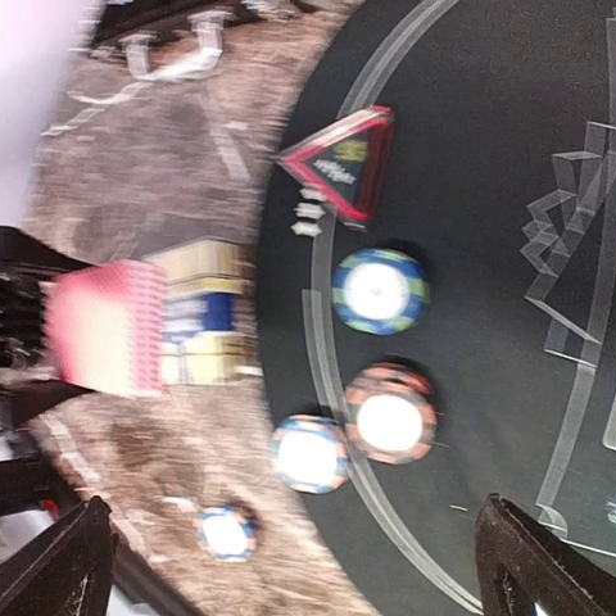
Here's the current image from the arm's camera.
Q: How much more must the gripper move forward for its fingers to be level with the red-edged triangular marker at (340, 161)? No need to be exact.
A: 18 cm
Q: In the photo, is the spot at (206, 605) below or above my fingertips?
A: below
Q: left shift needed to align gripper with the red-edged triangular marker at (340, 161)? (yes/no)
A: no
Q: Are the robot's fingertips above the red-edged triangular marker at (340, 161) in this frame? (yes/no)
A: no
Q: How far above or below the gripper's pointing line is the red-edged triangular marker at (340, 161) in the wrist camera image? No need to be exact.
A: 6 cm up
